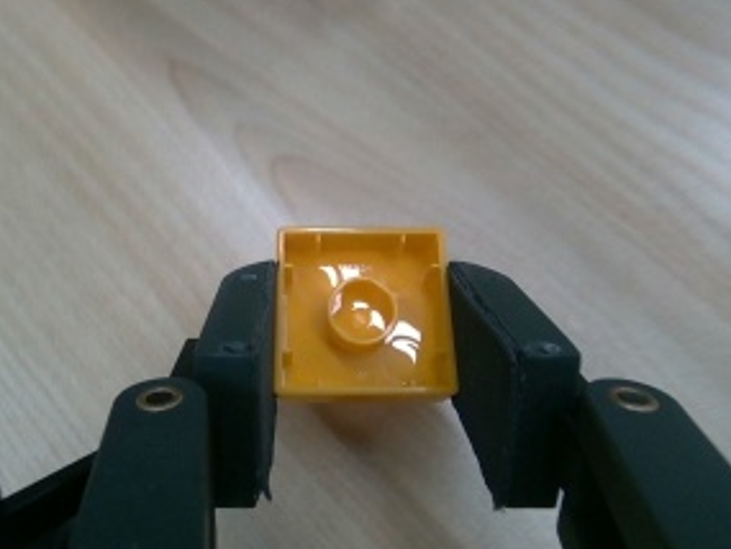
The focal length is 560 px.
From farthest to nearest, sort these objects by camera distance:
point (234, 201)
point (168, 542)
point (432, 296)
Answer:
point (234, 201)
point (432, 296)
point (168, 542)

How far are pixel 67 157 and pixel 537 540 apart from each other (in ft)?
0.474

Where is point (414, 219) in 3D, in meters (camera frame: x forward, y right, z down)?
(0.140, 0.012, -0.014)

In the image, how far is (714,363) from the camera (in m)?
0.129

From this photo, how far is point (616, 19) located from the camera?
16.8 centimetres

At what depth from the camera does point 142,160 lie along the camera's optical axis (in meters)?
0.144

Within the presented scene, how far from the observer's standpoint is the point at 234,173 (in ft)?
0.470

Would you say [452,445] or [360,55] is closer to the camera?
[452,445]

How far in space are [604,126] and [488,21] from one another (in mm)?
46

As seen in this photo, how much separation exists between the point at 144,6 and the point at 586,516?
0.175 meters

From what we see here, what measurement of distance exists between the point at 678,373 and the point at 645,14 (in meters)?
0.107

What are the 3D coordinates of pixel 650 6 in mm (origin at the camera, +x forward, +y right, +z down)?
(171, 83, -79)

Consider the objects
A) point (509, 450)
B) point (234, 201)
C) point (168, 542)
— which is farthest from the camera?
point (234, 201)

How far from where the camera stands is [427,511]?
114 millimetres

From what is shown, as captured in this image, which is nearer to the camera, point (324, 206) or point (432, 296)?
point (432, 296)

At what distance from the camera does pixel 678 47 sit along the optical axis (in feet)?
0.541

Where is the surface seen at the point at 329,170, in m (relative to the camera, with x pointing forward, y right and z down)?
(0.144, -0.010, -0.027)

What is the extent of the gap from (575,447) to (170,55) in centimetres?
14.7

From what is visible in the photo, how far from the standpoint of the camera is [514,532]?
0.113m

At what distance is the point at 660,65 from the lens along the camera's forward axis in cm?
16.2

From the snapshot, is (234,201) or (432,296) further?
(234,201)

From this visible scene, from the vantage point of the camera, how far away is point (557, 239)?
5.48 inches

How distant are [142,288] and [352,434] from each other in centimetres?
6.0
